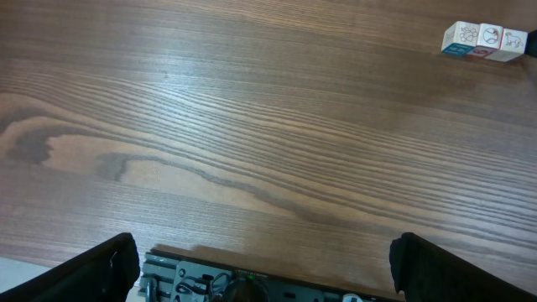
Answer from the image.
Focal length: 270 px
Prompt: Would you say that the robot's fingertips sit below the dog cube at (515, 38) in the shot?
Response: yes

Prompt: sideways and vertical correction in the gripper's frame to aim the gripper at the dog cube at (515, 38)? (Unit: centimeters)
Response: right 32.1 centimetres; up 5.0 centimetres

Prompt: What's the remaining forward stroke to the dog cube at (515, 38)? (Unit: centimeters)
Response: 31.1 centimetres

